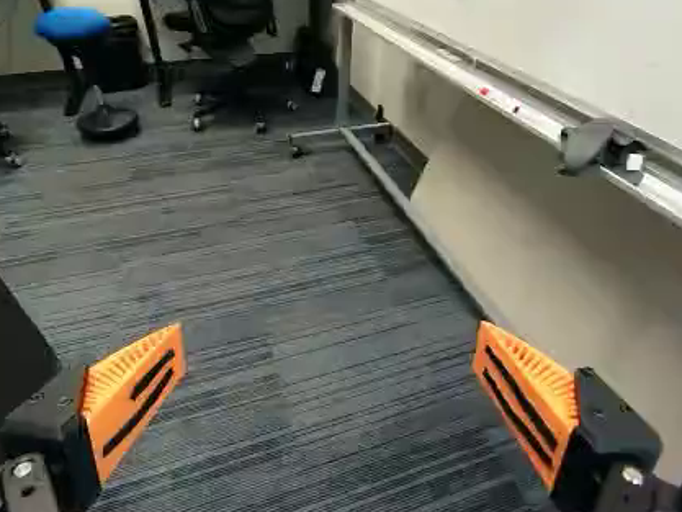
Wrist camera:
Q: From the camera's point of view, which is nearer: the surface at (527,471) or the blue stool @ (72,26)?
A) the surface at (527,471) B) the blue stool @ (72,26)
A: A
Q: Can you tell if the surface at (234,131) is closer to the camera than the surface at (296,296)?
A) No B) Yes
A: A
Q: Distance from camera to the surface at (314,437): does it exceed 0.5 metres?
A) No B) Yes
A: B
